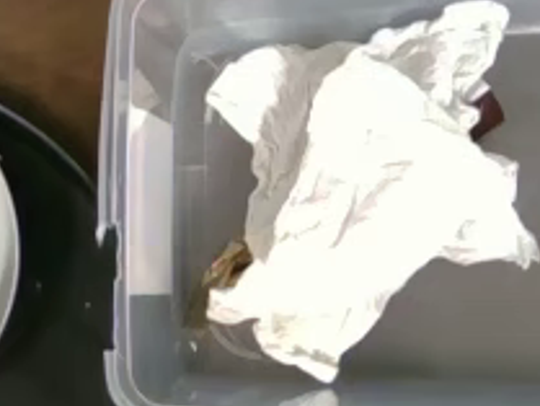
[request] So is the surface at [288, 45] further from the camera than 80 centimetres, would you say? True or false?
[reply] False.
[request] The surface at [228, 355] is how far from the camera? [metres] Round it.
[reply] 0.41
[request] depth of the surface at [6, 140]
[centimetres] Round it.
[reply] 44
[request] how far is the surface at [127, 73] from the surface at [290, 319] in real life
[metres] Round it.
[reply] 0.13
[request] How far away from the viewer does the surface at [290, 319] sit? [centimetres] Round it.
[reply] 38
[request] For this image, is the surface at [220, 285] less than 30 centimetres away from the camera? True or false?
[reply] False.
